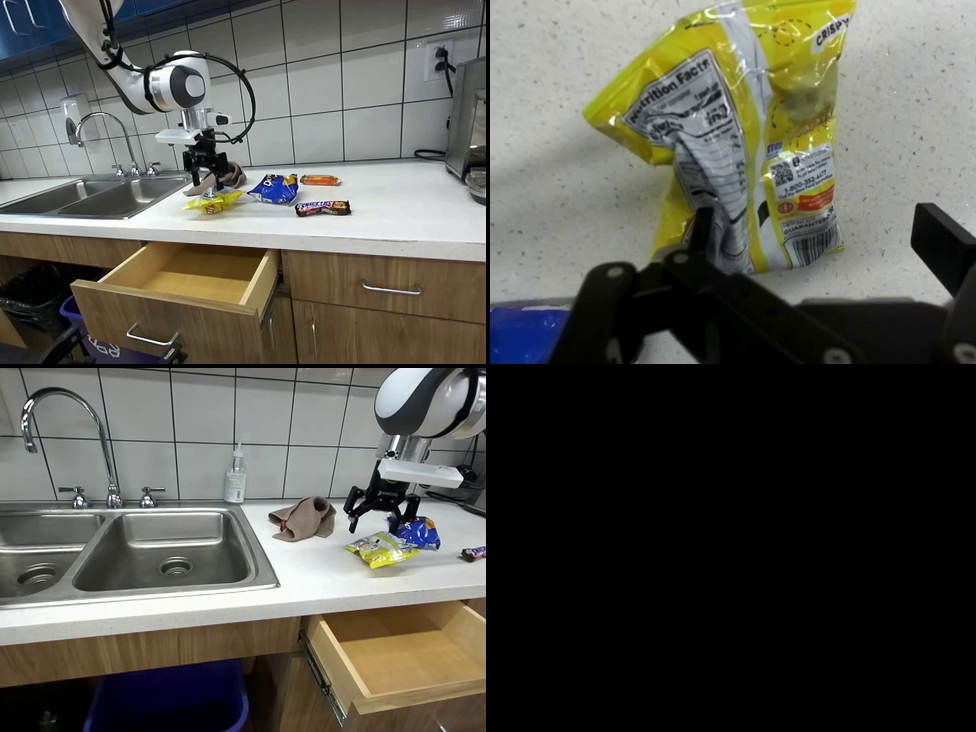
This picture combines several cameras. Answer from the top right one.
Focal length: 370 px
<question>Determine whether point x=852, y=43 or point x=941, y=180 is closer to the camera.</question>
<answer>Point x=852, y=43</answer>
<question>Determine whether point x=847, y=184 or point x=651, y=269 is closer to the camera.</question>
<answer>Point x=651, y=269</answer>
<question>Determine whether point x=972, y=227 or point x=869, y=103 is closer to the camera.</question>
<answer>Point x=869, y=103</answer>
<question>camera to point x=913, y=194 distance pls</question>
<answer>23.1 cm</answer>
